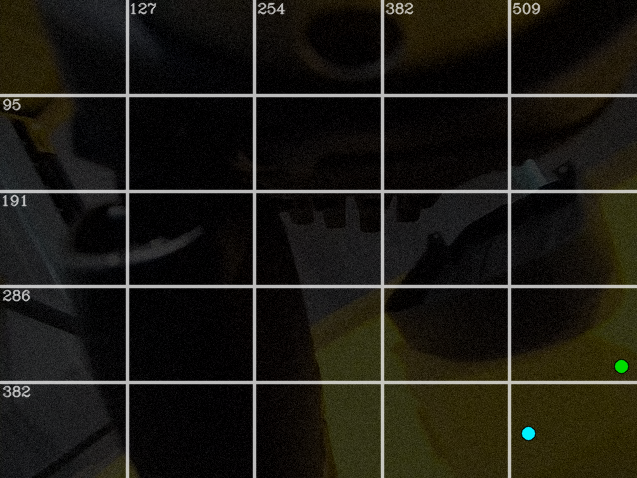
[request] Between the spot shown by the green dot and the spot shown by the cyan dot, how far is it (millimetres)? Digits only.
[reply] 39
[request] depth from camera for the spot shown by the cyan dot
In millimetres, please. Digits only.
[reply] 98
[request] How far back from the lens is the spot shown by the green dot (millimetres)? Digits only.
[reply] 99
